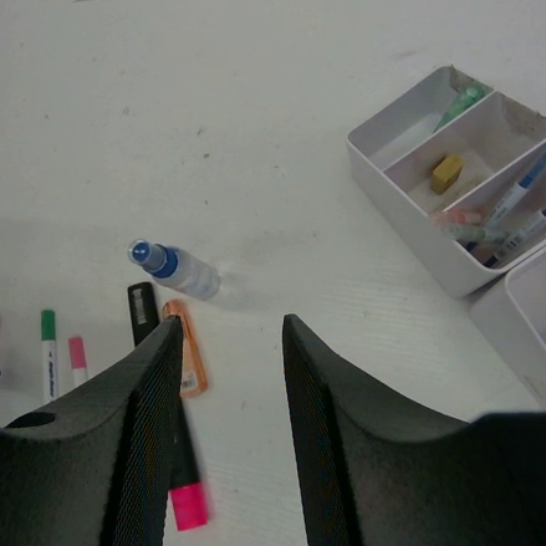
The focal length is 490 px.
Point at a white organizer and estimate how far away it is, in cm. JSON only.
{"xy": [499, 136], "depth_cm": 35.1}
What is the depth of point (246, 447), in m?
0.405
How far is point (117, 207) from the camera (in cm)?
48.9
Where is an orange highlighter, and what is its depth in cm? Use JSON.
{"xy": [193, 371], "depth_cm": 41.7}
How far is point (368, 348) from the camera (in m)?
0.396
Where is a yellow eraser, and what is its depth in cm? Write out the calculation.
Position in the image: (447, 172)
Endpoints: (431, 188), (461, 158)
Size in the image = sqrt((461 - 431)^2 + (188 - 158)^2) = 42 px
Physical size ≈ 3.2 cm
Distance from the camera = focal length * physical size / size in the image = 490 * 3.2 / 42 = 37.3 cm
